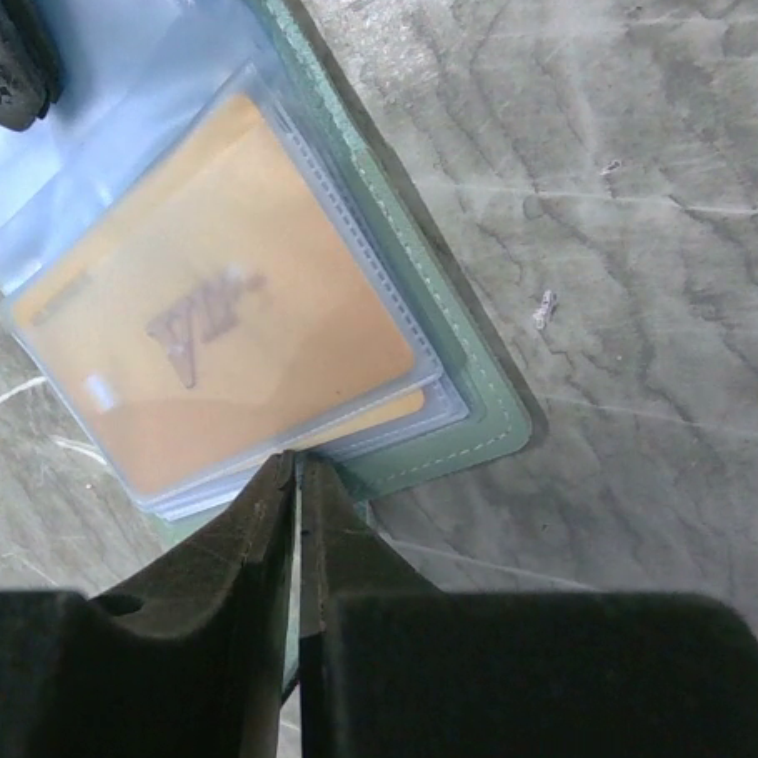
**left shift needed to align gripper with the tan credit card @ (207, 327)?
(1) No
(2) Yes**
(2)

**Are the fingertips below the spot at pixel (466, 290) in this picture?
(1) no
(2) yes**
(2)

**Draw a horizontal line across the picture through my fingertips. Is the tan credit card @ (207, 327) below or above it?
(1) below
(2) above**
(2)

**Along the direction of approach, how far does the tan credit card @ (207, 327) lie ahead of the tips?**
2.0 centimeters

